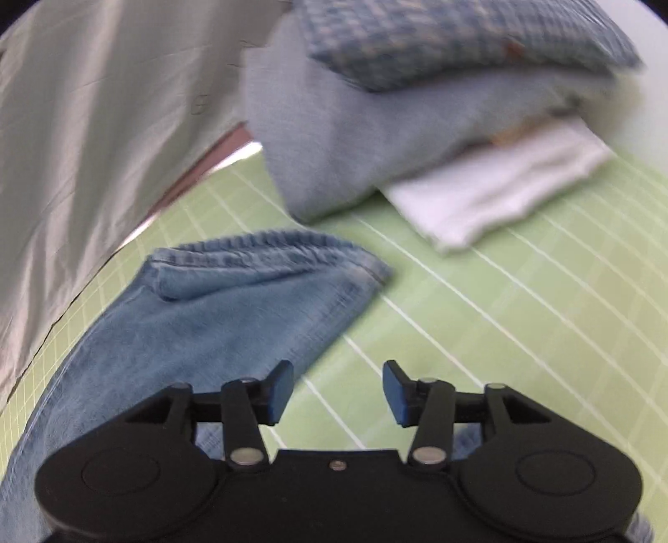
### Which of these two is further from the camera: point (418, 138), point (419, 203)?
Point (419, 203)

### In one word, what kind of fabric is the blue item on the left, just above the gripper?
Denim

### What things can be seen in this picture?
Black gripper, denim garment, folded clothes, green checked surface, grey sheet

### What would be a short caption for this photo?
Robot gripper over folded laundry

